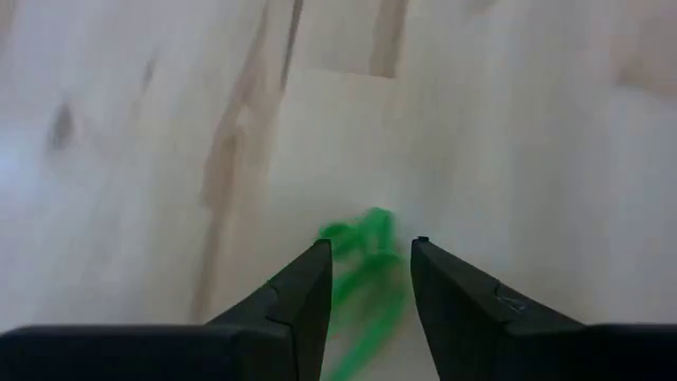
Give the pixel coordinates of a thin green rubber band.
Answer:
[360, 254]

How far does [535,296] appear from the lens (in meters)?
0.12

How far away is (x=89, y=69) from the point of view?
139 mm

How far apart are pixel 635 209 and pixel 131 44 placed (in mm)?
212

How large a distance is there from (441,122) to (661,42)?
0.331ft

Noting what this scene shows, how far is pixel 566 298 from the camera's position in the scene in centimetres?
12.5

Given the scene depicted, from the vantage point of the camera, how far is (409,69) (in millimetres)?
140

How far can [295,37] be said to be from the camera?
14.2cm

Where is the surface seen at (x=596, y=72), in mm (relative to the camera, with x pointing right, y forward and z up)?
(105, 140, 50)

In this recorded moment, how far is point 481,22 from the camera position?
0.472 ft

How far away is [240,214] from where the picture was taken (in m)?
0.13

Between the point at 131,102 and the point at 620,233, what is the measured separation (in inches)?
7.77

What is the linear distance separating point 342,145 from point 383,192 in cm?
2.4

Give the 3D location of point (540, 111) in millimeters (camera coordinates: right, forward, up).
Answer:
(80, 137, 33)

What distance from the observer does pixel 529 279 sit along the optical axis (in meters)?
0.13
